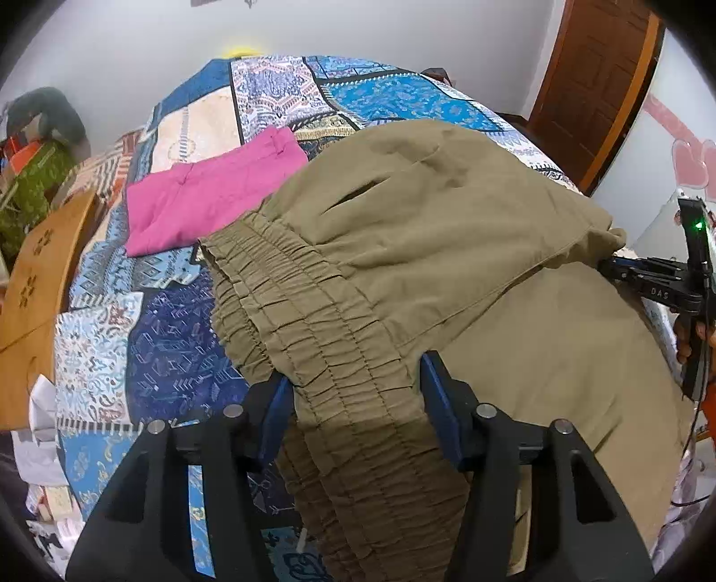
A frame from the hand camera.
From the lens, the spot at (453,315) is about 12.0 centimetres away.
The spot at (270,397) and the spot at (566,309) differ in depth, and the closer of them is the spot at (270,397).
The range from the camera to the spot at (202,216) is 27.9 centimetres.
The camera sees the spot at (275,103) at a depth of 38.7 centimetres.
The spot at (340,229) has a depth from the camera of 15.6 centimetres.
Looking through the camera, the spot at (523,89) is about 146.2 centimetres away.
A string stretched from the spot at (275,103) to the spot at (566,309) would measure 50.2 centimetres.
